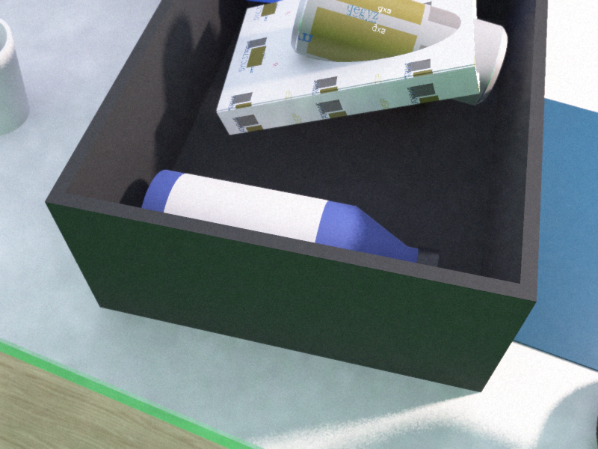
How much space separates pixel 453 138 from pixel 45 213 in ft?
1.070

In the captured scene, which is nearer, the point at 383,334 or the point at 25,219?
the point at 383,334

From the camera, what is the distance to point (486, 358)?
0.380 meters

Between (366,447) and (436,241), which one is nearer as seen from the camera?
(366,447)

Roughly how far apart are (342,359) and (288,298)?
76 millimetres

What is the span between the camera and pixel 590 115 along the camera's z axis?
55.6cm

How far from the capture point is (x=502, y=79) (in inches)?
21.84

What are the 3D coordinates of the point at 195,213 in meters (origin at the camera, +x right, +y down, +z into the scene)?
(-0.066, -0.007, 0.418)

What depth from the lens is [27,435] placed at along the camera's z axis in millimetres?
1016

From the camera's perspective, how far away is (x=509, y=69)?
52.5 centimetres

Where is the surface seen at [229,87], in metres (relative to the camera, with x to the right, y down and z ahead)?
(-0.048, -0.095, 0.460)

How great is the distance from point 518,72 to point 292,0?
176 millimetres

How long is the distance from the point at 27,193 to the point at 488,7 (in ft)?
1.444

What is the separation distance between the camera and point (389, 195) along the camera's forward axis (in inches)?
19.91

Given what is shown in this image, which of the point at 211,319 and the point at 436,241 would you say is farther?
the point at 436,241

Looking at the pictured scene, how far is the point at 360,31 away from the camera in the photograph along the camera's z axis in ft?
1.365

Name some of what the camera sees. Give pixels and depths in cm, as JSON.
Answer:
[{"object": "book", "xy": [333, 87], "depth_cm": 42.2}]

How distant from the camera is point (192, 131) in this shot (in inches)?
21.44
